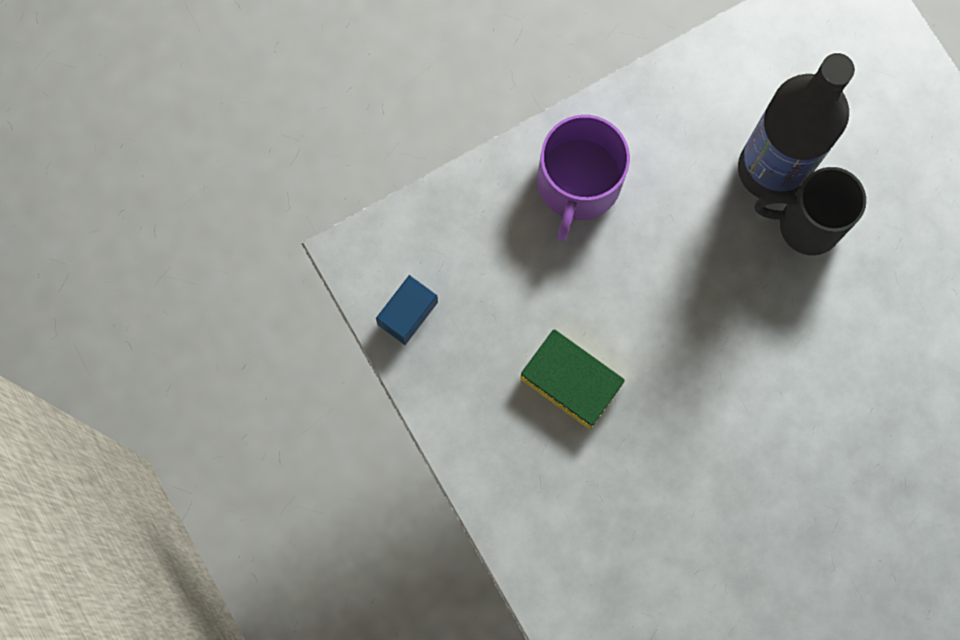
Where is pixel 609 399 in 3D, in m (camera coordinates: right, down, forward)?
(0.133, 0.082, 1.618)

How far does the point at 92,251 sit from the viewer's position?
2.394m

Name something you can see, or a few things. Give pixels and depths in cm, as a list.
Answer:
- block (407,310): 162.7 cm
- bottle (797,129): 149.8 cm

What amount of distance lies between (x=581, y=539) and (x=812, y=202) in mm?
438

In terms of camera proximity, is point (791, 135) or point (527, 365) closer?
point (791, 135)

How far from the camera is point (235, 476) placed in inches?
91.67

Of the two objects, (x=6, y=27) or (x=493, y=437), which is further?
(x=6, y=27)

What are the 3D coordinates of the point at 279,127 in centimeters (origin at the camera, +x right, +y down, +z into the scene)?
(-30.9, -29.7, 243.6)

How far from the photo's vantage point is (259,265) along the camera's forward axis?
2.392 m

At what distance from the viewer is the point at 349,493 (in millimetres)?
2325

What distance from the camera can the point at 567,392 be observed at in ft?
5.312

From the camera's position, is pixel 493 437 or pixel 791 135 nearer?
pixel 791 135

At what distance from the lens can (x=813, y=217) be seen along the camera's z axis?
1.688 metres

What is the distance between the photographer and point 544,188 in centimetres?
165.5

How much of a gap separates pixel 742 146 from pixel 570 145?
0.612 feet

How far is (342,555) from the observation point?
7.570ft

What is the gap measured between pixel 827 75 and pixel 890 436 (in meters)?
0.432

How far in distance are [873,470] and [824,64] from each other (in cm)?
46.0
